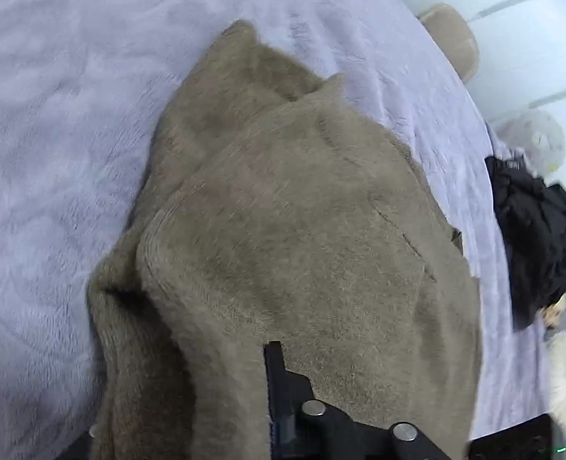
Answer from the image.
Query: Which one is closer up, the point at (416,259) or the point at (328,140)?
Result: the point at (328,140)
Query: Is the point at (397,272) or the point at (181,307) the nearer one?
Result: the point at (181,307)
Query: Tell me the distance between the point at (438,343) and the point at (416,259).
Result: 3.4 inches
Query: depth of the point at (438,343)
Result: 8.8 inches
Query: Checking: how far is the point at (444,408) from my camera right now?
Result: 8.7 inches
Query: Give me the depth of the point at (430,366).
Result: 8.4 inches
